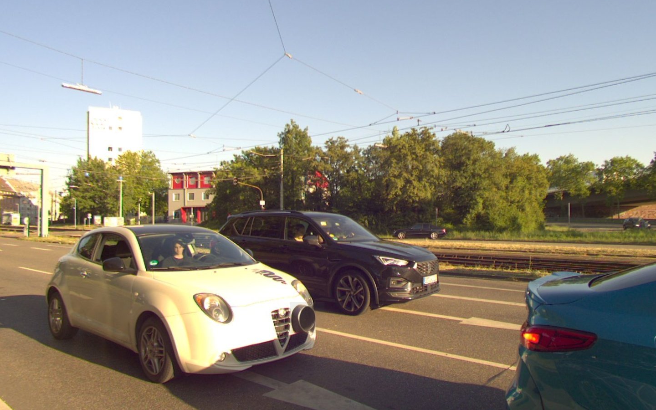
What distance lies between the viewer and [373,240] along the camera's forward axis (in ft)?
27.9

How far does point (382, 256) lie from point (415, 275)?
26.1 inches

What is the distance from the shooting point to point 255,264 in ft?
17.4

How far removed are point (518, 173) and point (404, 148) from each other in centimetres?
2417

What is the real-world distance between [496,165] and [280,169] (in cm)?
2812

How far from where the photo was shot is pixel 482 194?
158 ft

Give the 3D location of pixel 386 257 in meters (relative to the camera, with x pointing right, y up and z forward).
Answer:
(0.92, -0.80, 7.15)

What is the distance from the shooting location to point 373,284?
694 cm

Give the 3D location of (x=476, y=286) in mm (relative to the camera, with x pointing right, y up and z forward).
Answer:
(3361, -1796, 10187)

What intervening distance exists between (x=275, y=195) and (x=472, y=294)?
2259 inches

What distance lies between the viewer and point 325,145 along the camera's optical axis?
57.2 metres

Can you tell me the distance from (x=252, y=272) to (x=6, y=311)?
555 cm

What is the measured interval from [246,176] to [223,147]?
38.5 meters

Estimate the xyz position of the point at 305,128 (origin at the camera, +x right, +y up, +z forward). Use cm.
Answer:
(-294, 991, 6110)

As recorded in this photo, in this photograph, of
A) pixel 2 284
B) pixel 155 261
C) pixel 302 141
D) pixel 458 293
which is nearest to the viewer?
pixel 155 261

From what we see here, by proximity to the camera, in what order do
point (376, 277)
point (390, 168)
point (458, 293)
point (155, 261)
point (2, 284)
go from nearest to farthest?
1. point (155, 261)
2. point (376, 277)
3. point (458, 293)
4. point (2, 284)
5. point (390, 168)

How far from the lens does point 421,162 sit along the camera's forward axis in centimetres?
4766

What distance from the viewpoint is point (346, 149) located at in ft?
187

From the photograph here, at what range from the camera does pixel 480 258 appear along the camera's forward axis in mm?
19218

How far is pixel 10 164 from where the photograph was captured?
3667 cm

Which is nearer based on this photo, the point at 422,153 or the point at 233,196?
the point at 422,153

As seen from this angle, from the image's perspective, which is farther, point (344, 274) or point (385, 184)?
point (385, 184)
